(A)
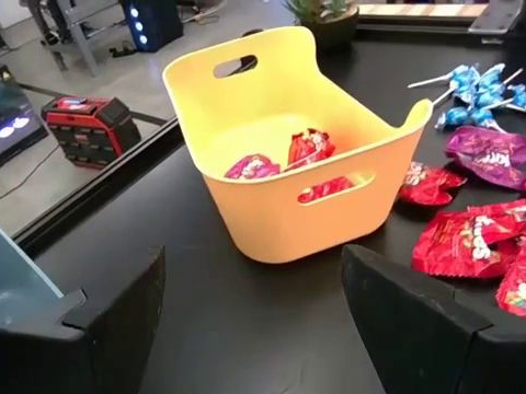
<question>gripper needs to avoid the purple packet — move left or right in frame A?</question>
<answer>left</answer>
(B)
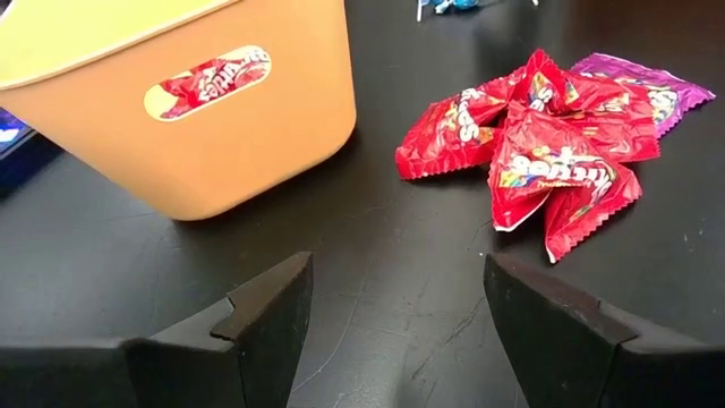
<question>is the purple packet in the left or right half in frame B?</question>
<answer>right</answer>
